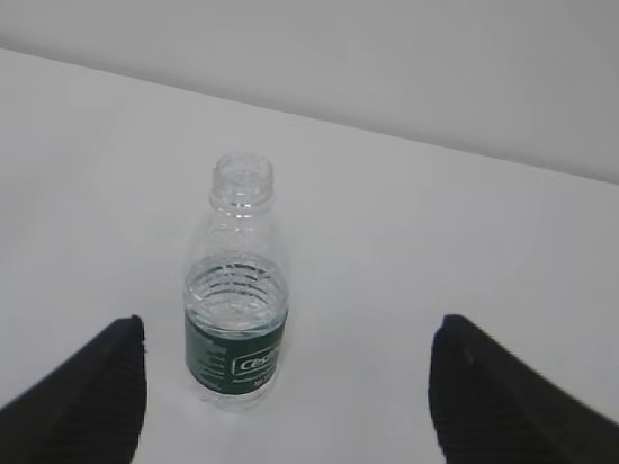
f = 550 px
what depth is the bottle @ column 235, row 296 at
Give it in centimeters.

About 29.5 centimeters

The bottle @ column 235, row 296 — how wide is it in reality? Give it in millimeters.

About 56 millimeters

